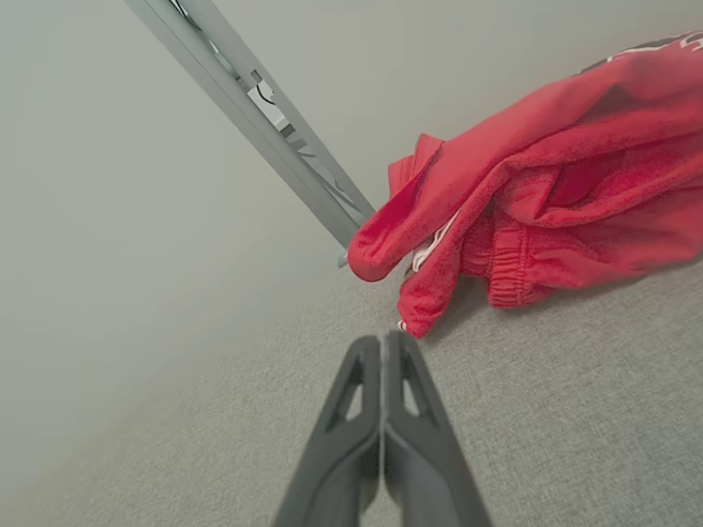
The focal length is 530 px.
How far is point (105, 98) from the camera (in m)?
0.649
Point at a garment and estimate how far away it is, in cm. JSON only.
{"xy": [585, 190], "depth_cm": 23.7}
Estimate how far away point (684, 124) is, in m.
0.212
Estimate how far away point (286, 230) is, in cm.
74.7
